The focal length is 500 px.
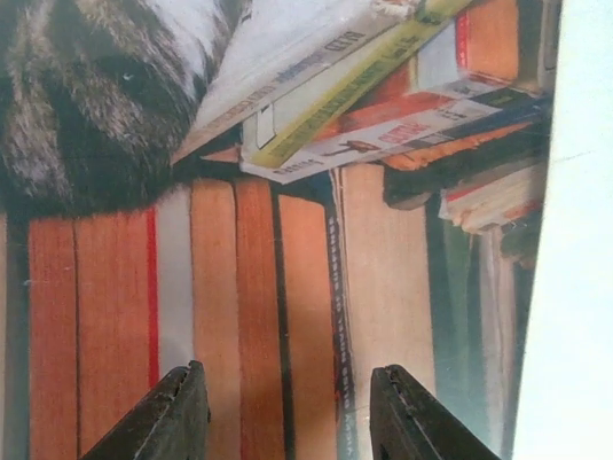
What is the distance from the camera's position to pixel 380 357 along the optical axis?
10.8 cm

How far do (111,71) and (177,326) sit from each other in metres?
0.052

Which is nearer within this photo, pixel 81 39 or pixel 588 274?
pixel 81 39

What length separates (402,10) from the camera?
0.112 metres

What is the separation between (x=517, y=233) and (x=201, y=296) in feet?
0.240

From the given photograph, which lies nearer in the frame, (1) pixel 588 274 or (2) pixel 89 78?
(2) pixel 89 78

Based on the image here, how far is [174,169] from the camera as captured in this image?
99 mm

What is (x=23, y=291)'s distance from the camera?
0.091 meters

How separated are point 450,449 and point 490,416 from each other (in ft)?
0.192

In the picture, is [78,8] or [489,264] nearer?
[78,8]

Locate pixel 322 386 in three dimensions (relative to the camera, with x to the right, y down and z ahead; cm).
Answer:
(0.3, 3.3, 10.5)

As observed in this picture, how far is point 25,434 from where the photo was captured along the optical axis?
90 mm

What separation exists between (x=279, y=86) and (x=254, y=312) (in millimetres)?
48

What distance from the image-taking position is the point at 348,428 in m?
0.106

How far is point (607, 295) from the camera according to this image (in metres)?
0.122

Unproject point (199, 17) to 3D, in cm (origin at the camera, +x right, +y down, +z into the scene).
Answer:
(-2.2, -4.4, 10.1)

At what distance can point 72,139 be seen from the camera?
0.308 feet

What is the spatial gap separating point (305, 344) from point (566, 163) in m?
0.076

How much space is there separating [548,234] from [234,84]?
0.263 feet

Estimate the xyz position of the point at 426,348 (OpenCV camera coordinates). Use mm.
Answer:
(26, 26, 111)

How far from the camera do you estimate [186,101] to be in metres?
0.100
